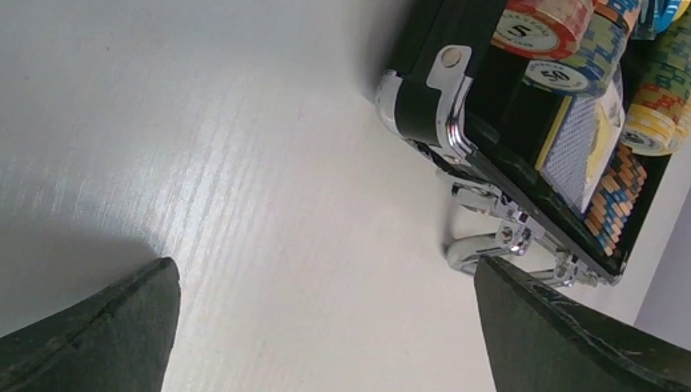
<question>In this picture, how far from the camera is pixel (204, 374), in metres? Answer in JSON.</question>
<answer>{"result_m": 0.174}</answer>
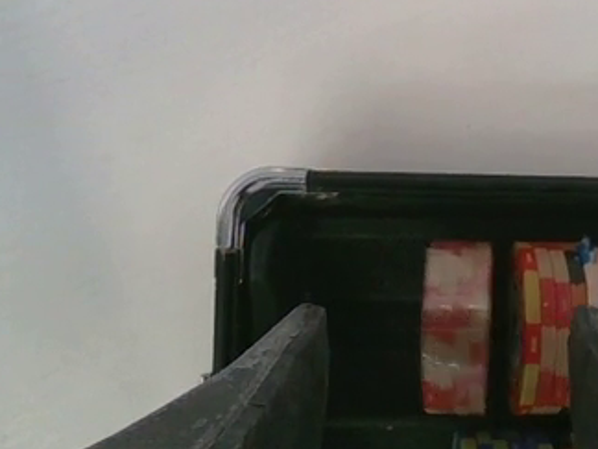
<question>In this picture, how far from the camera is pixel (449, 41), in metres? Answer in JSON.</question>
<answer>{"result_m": 0.217}</answer>
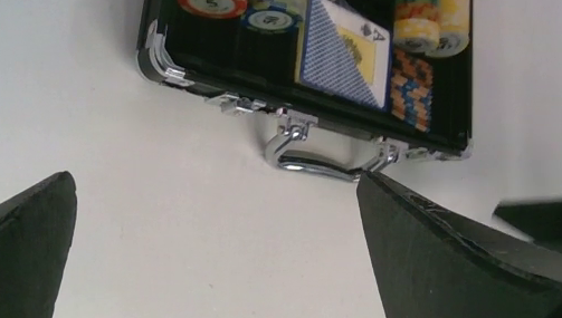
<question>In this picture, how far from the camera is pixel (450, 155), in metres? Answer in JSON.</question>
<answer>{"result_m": 0.402}</answer>
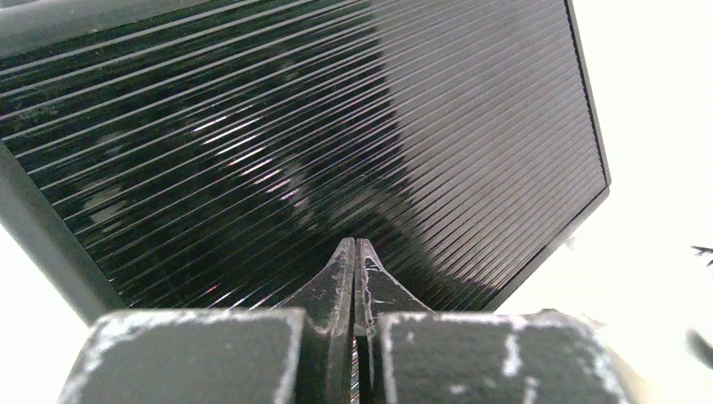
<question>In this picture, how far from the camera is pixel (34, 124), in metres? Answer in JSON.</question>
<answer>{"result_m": 0.100}</answer>
